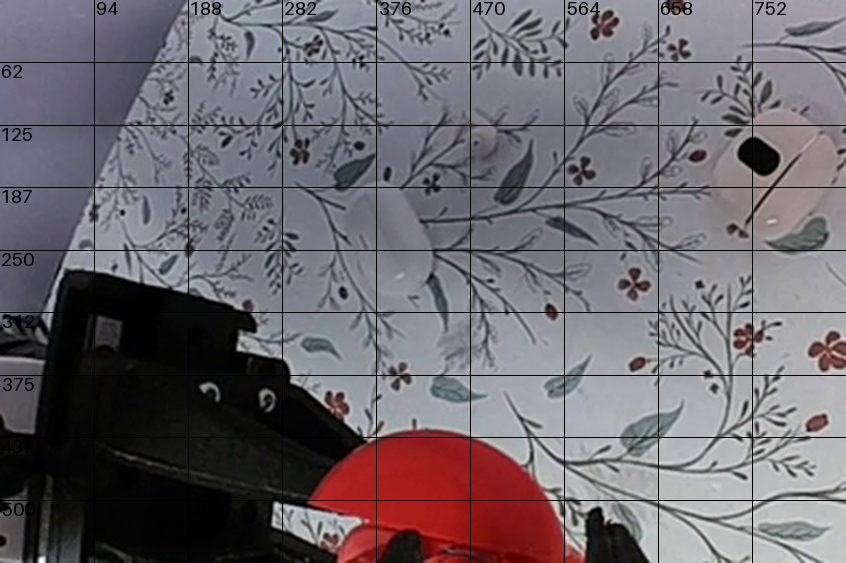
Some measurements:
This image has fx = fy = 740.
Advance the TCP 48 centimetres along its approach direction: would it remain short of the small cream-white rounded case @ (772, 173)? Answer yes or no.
no
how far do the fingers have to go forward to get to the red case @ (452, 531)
1.1 centimetres
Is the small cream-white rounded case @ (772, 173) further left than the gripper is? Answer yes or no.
no
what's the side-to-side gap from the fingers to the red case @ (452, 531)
left: 0.8 centimetres
